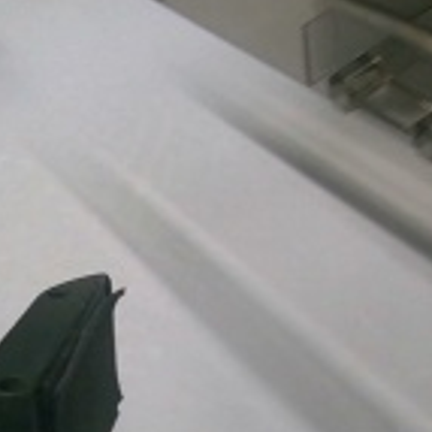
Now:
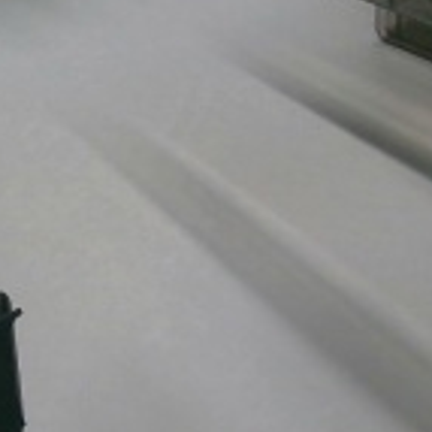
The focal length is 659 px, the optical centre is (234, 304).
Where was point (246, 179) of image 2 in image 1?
[198, 213]
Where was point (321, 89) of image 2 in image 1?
[269, 123]
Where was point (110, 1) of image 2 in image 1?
[77, 28]
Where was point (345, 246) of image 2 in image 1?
[284, 278]
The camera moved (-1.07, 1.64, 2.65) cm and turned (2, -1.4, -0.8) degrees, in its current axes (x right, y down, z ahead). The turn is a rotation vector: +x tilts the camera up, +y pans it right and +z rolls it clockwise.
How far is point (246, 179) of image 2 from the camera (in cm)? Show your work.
Match in image 1: (198, 213)
Lens distortion: small
With the camera's turn undone = (198, 213) rotated by (-2, 1.4, 0.8) degrees = (215, 236)
Parallax in y = 236 - 179 = 57 px
Pixels from centre = 236 - 304 = -68 px
Depth = (focal length * move down - pixels from centre * move ahead) / parallax = (659 * 1.64 - (-68) * 2.65) / 57 = (1080.76 - (-180.2)) / 57 = 1260.96 / 57 = 22.1 cm
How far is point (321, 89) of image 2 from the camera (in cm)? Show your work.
Match in image 1: (269, 123)
Lens distortion: small
With the camera's turn undone = (269, 123) rotated by (-2, 1.4, 0.8) degrees = (287, 148)
Parallax in y = 148 - 89 = 59 px
Pixels from centre = 148 - 304 = -156 px
Depth = (focal length * move down - pixels from centre * move ahead) / parallax = (659 * 1.64 - (-156) * 2.65) / 59 = (1080.76 - (-413.4)) / 59 = 1494.16 / 59 = 25.3 cm
